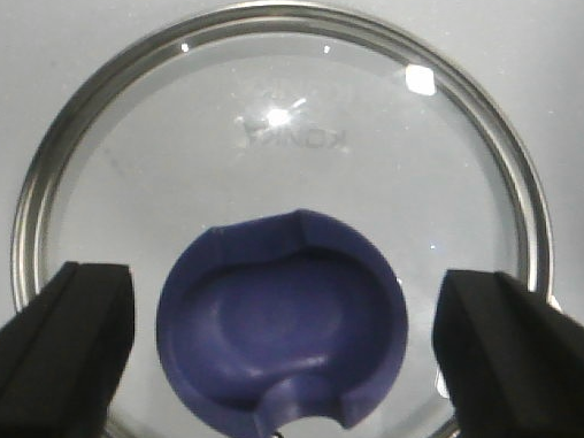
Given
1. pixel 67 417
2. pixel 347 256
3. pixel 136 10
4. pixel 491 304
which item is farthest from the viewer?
pixel 136 10

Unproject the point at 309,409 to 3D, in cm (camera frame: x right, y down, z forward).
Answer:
(0.4, 4.5, 13.8)

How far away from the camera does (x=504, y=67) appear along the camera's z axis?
7.23 inches

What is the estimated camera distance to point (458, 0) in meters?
0.180

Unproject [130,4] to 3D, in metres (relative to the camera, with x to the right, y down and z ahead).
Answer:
(-0.053, -0.070, 0.179)

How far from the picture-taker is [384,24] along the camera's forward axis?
0.588ft

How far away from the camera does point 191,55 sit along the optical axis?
182 mm

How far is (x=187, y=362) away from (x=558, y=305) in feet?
0.425

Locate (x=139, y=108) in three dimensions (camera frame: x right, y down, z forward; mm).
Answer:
(-51, -37, 185)

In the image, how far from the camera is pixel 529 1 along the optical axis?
0.589 feet

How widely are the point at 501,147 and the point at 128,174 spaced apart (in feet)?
0.408

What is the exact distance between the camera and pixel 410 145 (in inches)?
7.40

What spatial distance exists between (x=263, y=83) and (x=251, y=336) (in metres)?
0.086

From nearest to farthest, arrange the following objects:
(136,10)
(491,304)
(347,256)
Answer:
(491,304), (347,256), (136,10)

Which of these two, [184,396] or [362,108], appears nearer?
[184,396]

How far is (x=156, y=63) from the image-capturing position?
0.183 metres

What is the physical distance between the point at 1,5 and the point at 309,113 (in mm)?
106

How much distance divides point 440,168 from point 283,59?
0.064 meters

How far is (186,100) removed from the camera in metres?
0.185

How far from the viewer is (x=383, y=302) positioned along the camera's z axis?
0.451ft

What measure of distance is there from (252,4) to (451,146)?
3.18 inches

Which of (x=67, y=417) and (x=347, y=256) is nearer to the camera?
(x=67, y=417)

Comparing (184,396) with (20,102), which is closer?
(184,396)
